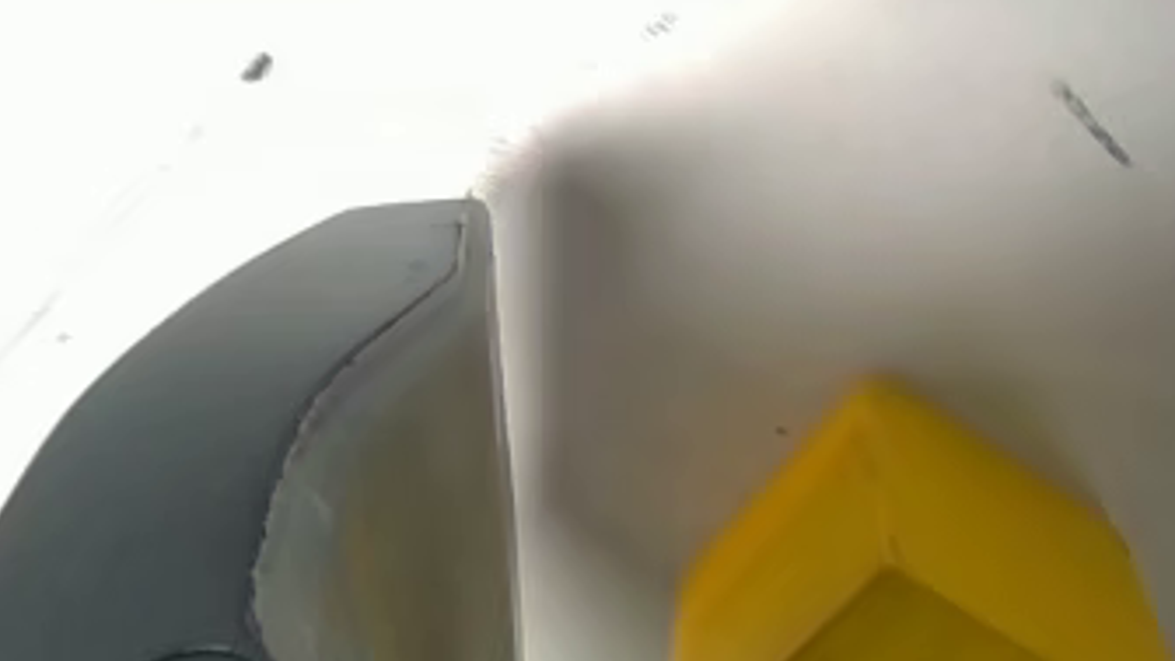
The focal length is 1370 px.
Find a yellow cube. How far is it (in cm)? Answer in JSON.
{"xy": [924, 620], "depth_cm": 13.3}
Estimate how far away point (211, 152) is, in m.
0.17
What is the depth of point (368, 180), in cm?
16.9
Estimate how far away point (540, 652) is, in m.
0.20
